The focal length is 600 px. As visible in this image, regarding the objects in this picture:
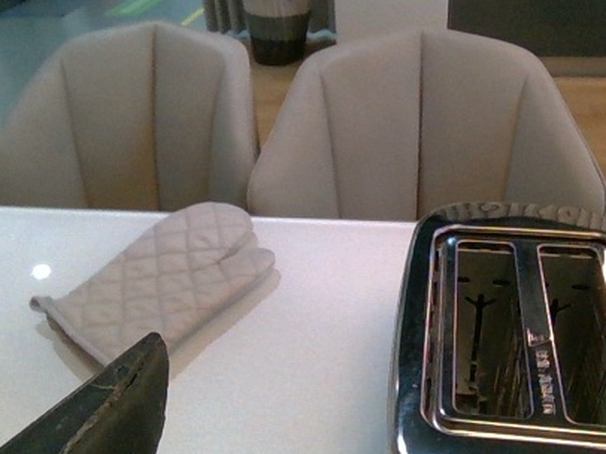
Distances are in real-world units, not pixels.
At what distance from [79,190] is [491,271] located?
0.854m

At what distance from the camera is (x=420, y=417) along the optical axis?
27.7 cm

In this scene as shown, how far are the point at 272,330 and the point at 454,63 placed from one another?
49.3cm

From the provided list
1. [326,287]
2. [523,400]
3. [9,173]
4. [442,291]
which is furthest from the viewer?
[9,173]

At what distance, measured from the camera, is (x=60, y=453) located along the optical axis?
2.92 inches

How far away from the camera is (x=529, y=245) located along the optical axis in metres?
0.385

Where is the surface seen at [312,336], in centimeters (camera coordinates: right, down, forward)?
(1.1, 11.1, 60.5)

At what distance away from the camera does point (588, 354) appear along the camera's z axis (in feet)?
1.280

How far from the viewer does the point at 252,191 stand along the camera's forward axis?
84.3 cm

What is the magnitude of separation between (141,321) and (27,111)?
0.570 metres

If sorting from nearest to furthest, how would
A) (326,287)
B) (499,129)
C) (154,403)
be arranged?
(154,403), (326,287), (499,129)

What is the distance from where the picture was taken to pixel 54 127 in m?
1.024

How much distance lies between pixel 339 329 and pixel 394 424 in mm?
329

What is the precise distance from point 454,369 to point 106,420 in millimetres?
248

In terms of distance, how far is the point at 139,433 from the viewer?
90mm

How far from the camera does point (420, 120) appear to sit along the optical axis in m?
0.890

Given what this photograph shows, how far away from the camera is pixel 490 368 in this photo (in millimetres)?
433

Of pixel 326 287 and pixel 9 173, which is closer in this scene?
pixel 326 287

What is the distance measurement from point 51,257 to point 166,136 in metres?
0.336

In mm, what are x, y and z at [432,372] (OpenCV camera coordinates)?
(66, 74, 299)

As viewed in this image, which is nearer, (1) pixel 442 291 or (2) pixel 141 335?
(1) pixel 442 291

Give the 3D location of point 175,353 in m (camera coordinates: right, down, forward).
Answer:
(-0.124, 0.124, 0.598)

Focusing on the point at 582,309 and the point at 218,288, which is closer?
the point at 582,309
